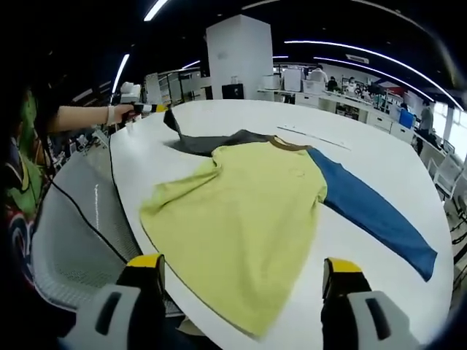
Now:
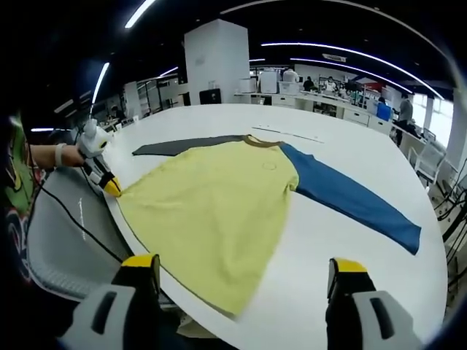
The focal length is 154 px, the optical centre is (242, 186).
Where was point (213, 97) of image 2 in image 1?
[236, 92]
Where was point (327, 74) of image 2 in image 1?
[350, 75]
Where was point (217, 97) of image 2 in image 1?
[240, 92]
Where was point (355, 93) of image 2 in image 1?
[378, 97]
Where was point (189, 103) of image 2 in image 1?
[211, 97]
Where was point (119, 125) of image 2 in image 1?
[138, 116]
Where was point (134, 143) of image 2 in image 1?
[154, 136]
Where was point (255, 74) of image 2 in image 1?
[278, 70]
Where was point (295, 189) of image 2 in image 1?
[323, 201]
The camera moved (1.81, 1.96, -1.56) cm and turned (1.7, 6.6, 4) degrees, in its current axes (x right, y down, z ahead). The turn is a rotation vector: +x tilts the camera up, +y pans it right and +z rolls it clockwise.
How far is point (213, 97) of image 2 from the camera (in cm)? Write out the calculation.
In image 1: (236, 92)
Lens distortion: too large to triangulate
Depth by eye ≈ 241.2 cm
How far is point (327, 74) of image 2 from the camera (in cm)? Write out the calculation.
In image 1: (350, 75)
Lens distortion: too large to triangulate
Depth by eye ≈ 380.2 cm
